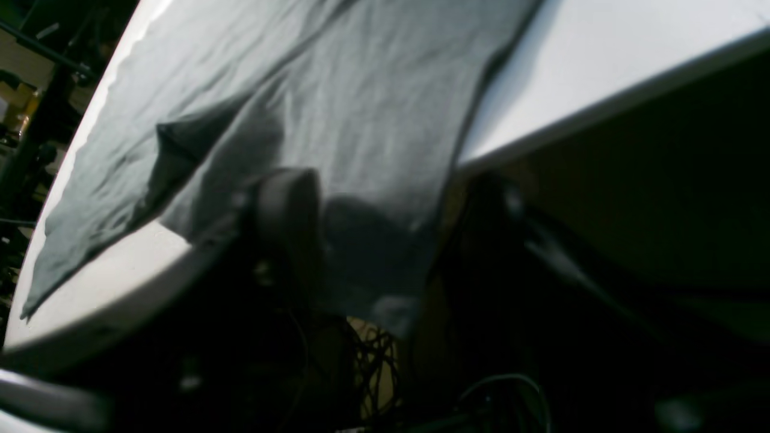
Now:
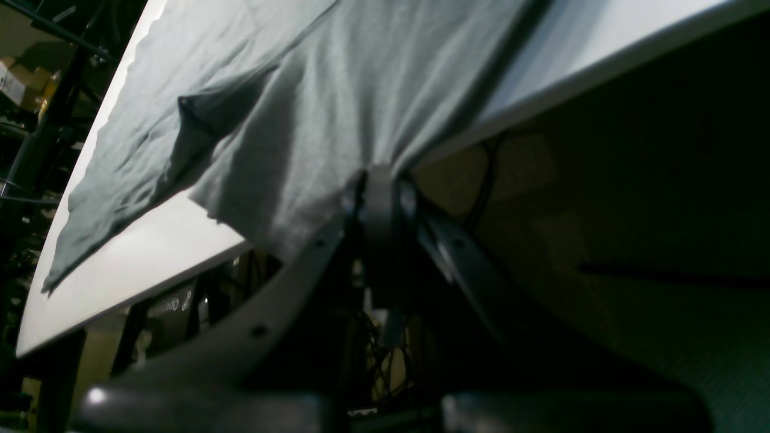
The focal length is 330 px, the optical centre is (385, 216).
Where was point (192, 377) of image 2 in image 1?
on the gripper
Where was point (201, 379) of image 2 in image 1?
on the gripper
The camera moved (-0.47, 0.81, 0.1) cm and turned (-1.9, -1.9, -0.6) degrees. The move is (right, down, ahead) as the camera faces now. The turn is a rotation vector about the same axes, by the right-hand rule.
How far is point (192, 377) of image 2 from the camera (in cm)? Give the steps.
Match in image 1: it moves with the camera, so can't triangulate
Depth ≈ 4.8 cm
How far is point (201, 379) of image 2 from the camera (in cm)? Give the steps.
Match in image 1: it moves with the camera, so can't triangulate
Depth ≈ 4.8 cm
